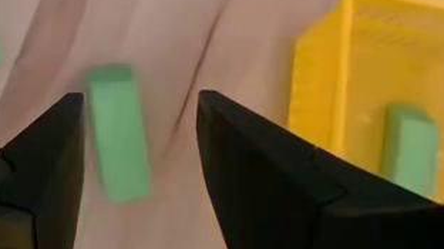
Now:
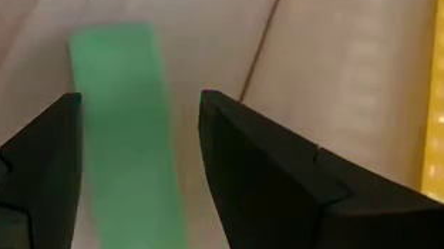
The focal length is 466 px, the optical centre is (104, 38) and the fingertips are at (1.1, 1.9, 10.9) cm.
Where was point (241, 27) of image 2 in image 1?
[183, 68]
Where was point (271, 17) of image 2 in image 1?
[200, 62]
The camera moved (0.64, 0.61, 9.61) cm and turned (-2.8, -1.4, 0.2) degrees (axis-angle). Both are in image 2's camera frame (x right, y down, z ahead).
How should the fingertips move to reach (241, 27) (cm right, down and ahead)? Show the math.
Match in image 1: (183, 68)
Lens distortion: small
With the camera's turn undone = (183, 68) rotated by (2.8, 1.4, -0.2) degrees = (195, 45)
Disparity in x = 195 − 241 = -46 px
Pixels from centre = 195 − 104 = 91 px
Depth = (focal length × move right − pixels from centre × move ahead) ÷ disparity = (466 × 0.64 − 91 × 9.61) ÷ (-46) = (298.24 − 874.51) ÷ (-46) = -576.27 ÷ (-46) = 12.5 cm
Right of the camera = (x − centre x) × depth ÷ focal length = (241 − 104) × 12.5 ÷ 466 = 3.7 cm
Down from the camera = (y − centre y) × depth ÷ focal length = (27 − 38) × 12.5 ÷ 466 = -0.3 cm
Offset = (right, down, depth) − fingertips = (3.7, -0.3, 12.5) − (1.1, 1.9, 10.9) = (2.6, -2.2, 1.6) cm
Between the fingers? no
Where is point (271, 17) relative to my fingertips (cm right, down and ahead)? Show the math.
Match in image 1: (200, 62)
Lens distortion: small
With the camera's turn undone = (200, 62) rotated by (2.8, 1.4, -0.2) degrees = (212, 39)
Disparity in x = 212 − 271 = -59 px
Pixels from centre = 212 − 104 = 108 px
Depth = (focal length × move right − pixels from centre × move ahead) ÷ disparity = (466 × 0.64 − 108 × 9.61) ÷ (-59) = (298.24 − 1037.88) ÷ (-59) = -739.64 ÷ (-59) = 12.5 cm
Right of the camera = (x − centre x) × depth ÷ focal length = (271 − 104) × 12.5 ÷ 466 = 4.5 cm
Down from the camera = (y − centre y) × depth ÷ focal length = (17 − 38) × 12.5 ÷ 466 = -0.6 cm
Offset = (right, down, depth) − fingertips = (4.5, -0.6, 12.5) − (1.1, 1.9, 10.9) = (3.4, -2.5, 1.6) cm
Between the fingers? no
